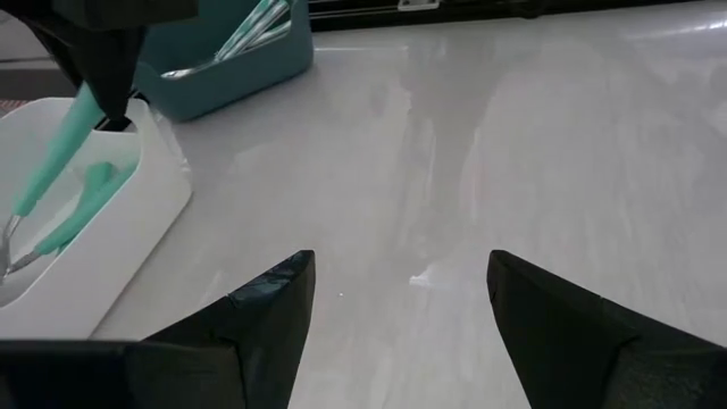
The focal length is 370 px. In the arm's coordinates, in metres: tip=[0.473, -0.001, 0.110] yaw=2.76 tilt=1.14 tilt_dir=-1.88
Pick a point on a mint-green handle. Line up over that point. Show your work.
Mint-green handle: pixel (84, 115)
Where the gripper would land: (419, 393)
Error right in the picture: about -0.201 m
Error up in the picture: about 0.149 m
Picture right, in the arm's axes = (cos(yaw), sin(yaw)) = (cos(2.76), sin(2.76)) = (-0.928, 0.372)
Picture up, in the arm's axes = (-sin(yaw), cos(yaw)) = (-0.372, -0.928)
Move = error right * picture right + error up * picture up = -0.201 * (-0.928, 0.372) + 0.149 * (-0.372, -0.928) = (0.131, -0.213) m
Goal = tip + move = (0.473, -0.001) + (0.131, -0.213) = (0.604, -0.214) m
Length of the move = sqrt(0.131^2 + (-0.213)^2) = 0.250 m
Lined up to begin with (within 0.02 m)? 0.250 >= 0.02, so no
